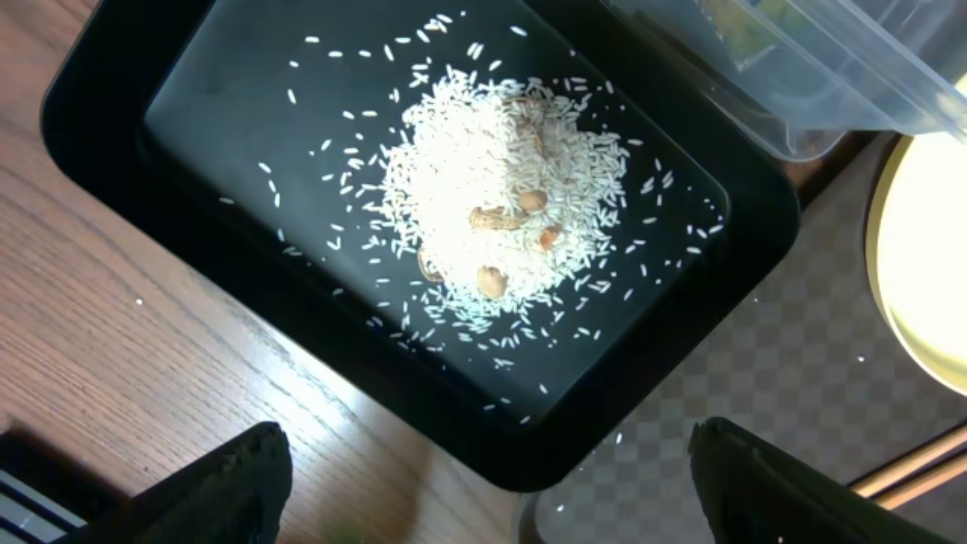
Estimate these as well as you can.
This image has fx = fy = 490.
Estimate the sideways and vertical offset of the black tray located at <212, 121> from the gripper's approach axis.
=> Left: 12.9 cm / up: 3.5 cm.
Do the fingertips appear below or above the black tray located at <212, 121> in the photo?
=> Below.
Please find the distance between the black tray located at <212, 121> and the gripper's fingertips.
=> 21.3 cm.
